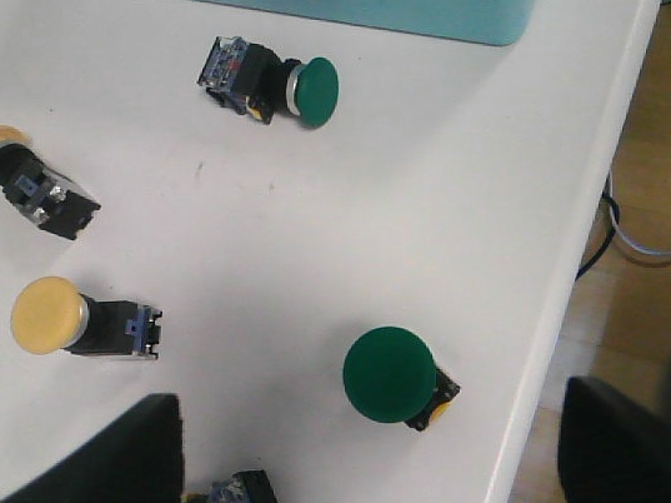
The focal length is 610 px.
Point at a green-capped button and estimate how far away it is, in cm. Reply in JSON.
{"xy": [391, 375], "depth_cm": 24.2}
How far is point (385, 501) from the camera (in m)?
0.305
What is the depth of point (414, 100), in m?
0.354
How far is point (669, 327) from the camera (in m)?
1.020
